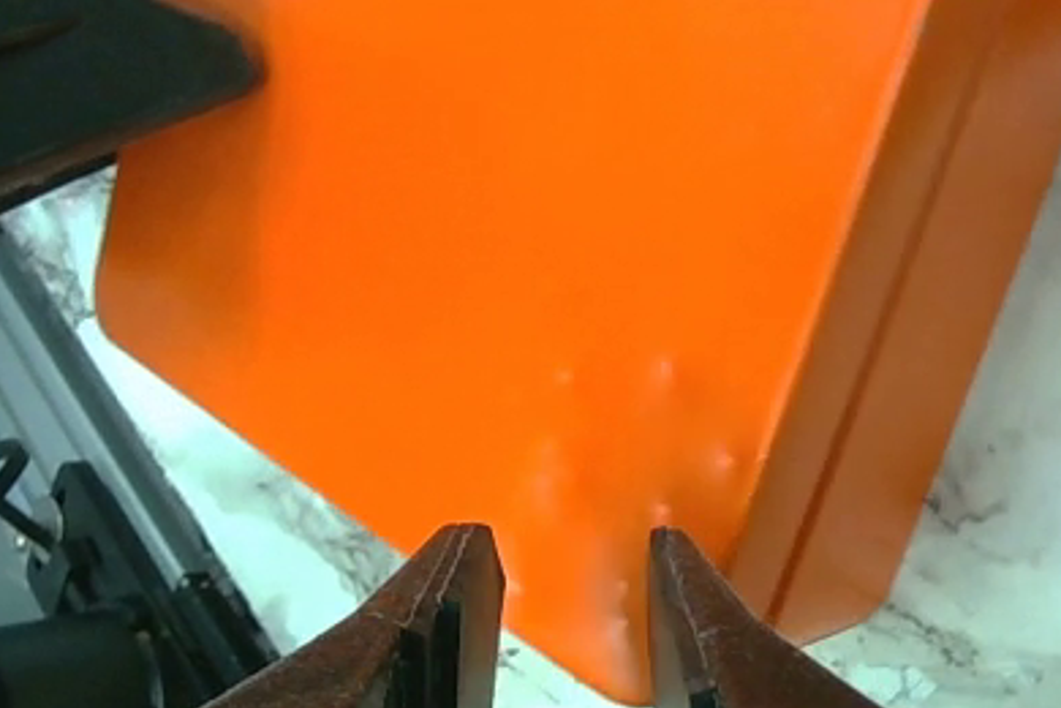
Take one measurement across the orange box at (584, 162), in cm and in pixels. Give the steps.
True size ≈ 15.8 cm
Edges: (256, 97), (1019, 250)
Size in the image = √((1019 - 256)² + (250 - 97)²) = 778 px
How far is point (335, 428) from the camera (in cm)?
21.3
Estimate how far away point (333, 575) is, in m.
0.342
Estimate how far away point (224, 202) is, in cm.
23.7
